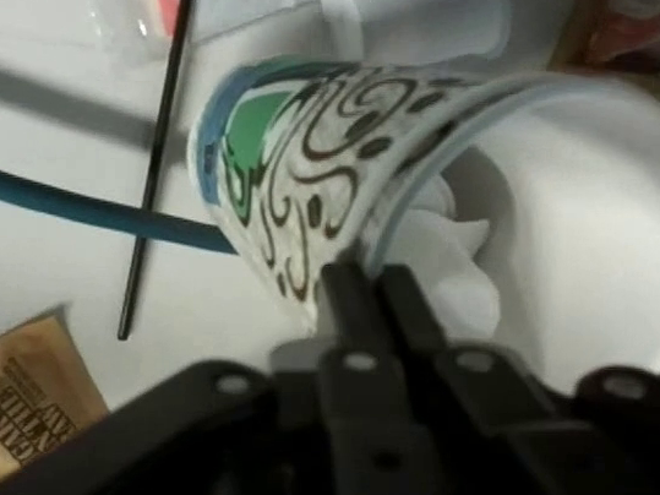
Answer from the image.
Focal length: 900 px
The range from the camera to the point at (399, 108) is 0.175m.
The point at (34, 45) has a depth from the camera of 0.261m.
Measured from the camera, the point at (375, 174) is 0.166m away.
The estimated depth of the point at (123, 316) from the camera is 0.299m.
